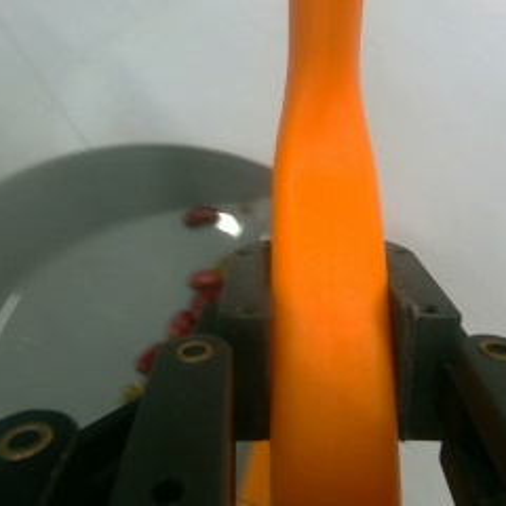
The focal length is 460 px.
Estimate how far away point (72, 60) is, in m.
0.262
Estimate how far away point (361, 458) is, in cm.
7.5
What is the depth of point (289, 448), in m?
0.076
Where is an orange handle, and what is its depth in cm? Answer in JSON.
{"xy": [336, 448], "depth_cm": 7.5}
